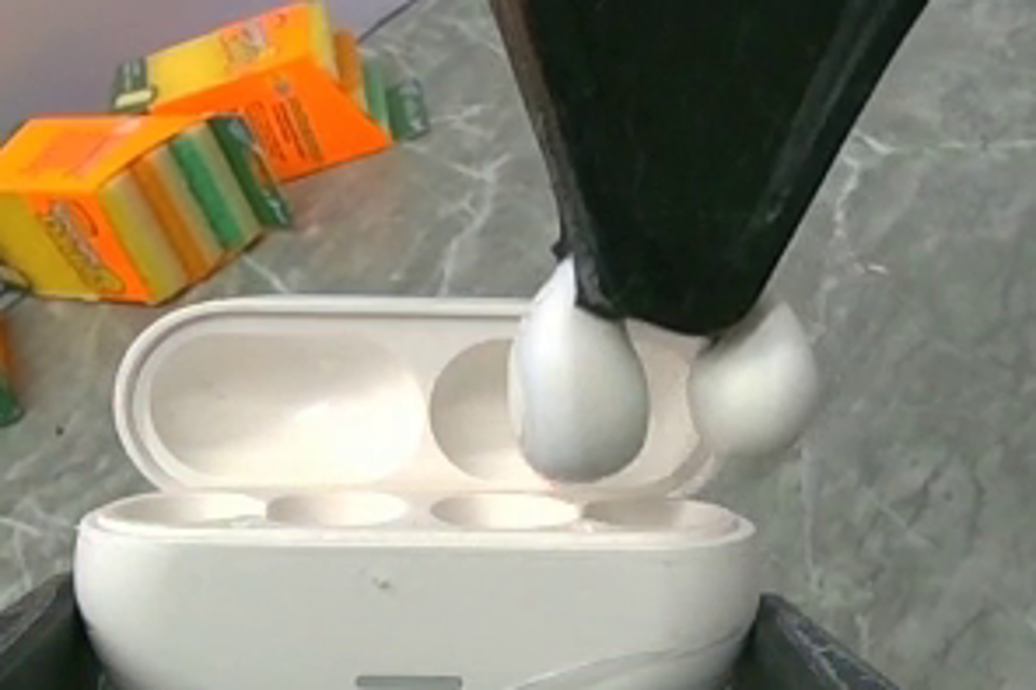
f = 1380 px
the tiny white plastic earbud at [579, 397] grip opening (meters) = 0.013
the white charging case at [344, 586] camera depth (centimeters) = 12.6
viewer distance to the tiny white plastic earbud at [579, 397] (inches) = 5.0
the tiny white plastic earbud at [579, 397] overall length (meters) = 0.020
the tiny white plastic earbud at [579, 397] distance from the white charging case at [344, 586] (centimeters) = 2.8
